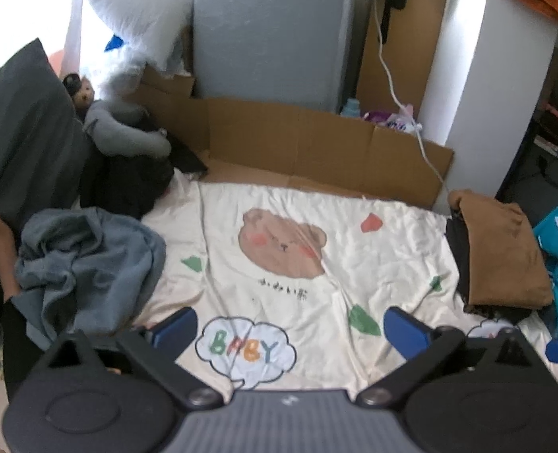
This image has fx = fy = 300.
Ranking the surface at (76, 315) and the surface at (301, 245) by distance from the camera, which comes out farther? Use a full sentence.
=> Between the surface at (301, 245) and the surface at (76, 315), the one that lies farther from the camera is the surface at (301, 245).
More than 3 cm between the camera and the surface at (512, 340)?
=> yes
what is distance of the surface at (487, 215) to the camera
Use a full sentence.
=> Along the camera's viewing axis, the surface at (487, 215) is 61.3 cm out.
